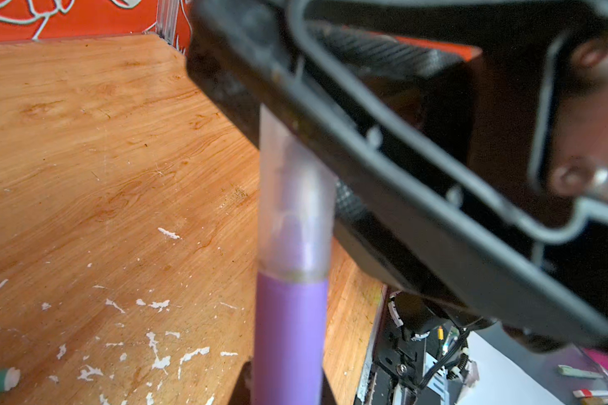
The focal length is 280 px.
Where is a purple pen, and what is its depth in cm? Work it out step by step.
Pixel: (287, 364)
Endpoints: (256, 289), (327, 292)
Apparent size = √((327 − 256)² + (292 − 289)²) = 71 px
True size ≈ 1.5 cm
Depth = focal length × true size ÷ apparent size = 280 × 1.5 ÷ 71 = 5.9 cm
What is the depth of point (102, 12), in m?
0.580
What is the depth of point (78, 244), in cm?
30.6
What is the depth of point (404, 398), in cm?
35.3
